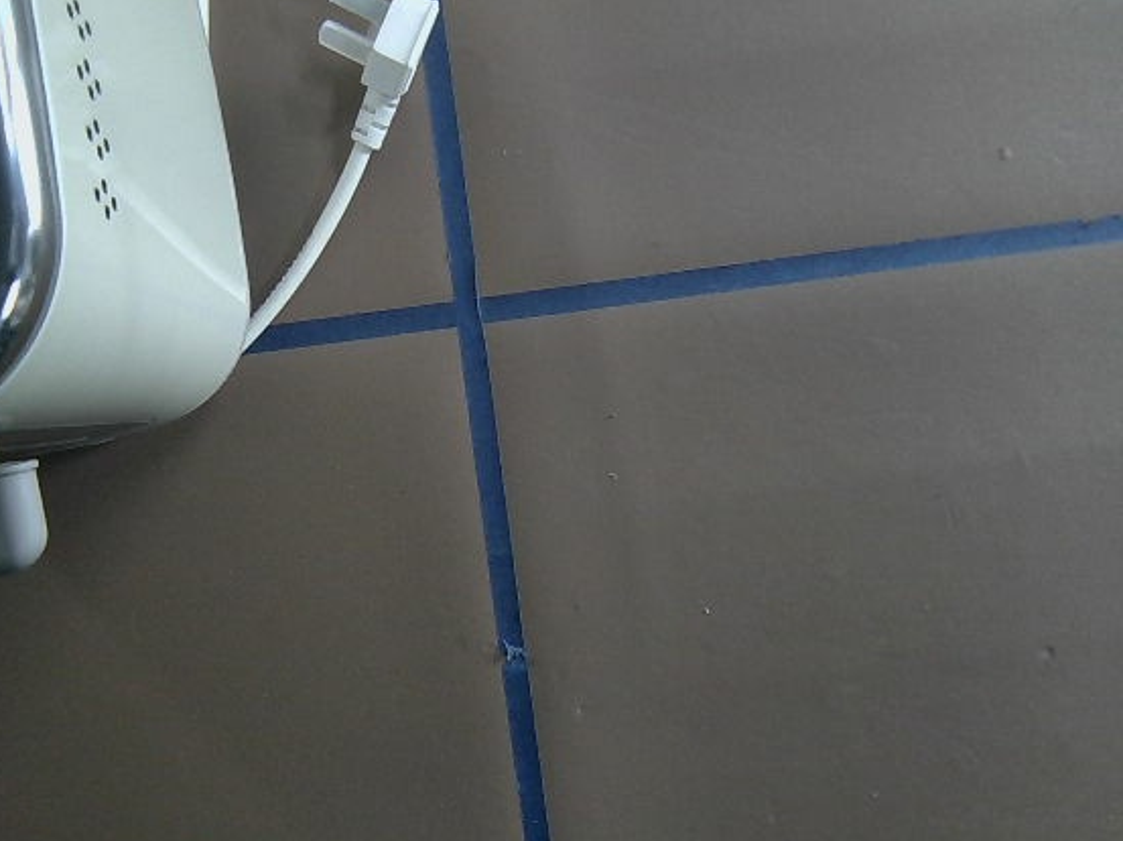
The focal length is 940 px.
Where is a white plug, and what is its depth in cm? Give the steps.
Pixel: (388, 49)
Edge pixels: (319, 41), (412, 76)
Apparent span = √((412 - 319)² + (76 - 41)²) = 99 px
Physical span ≈ 3.7 cm
Depth = focal length · physical span / apparent span = 940 · 3.7 / 99 = 35.1 cm
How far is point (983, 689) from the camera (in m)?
0.36
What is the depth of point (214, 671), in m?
0.37
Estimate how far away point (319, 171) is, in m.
0.35
